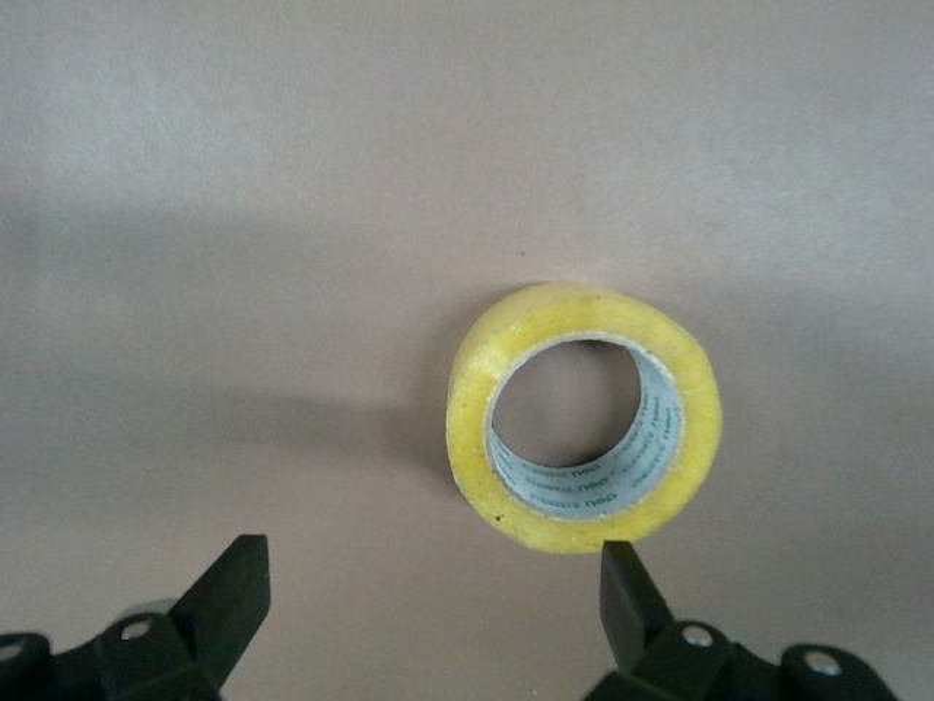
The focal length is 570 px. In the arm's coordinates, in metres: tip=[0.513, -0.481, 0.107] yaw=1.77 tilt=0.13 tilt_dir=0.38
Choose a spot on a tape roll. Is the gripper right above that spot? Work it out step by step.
Tape roll: at (620, 495)
Where the gripper would land: (444, 438)
Offset right in the image ~ 0.075 m
Offset up in the image ~ -0.014 m
Image right, in the arm's axes = (cos(yaw), sin(yaw)) = (cos(1.77), sin(1.77)) = (-0.198, 0.980)
Image up, in the arm's axes = (-sin(yaw), cos(yaw)) = (-0.980, -0.198)
Move = offset right * image right + offset up * image up = 0.075 * (-0.198, 0.980) + (-0.014) * (-0.980, -0.198) = (-0.001, 0.076) m
Goal = tip + move = (0.513, -0.481) + (-0.001, 0.076) = (0.512, -0.405) m
Length of the move = sqrt((-0.001)**2 + 0.076**2) = 0.076 m
Lined up (within 0.02 m)? 0.076 >= 0.02, so no
